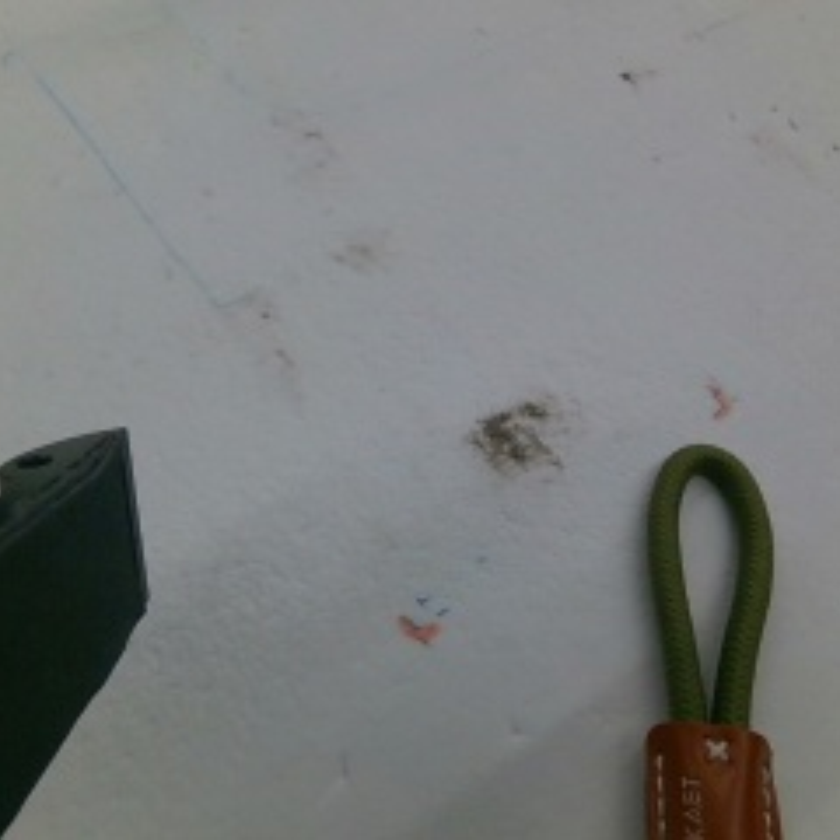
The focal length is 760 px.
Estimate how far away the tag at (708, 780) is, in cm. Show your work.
Physical span ≈ 2.3 cm
Edge pixels: (645, 780), (771, 780)
Span in pixels = 771 - 645 = 126 px
Depth = focal length · physical span / span in pixels = 760 · 2.3 / 126 = 13.9 cm
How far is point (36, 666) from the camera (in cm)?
7.0
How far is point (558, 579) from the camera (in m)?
0.174
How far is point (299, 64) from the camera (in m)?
0.271
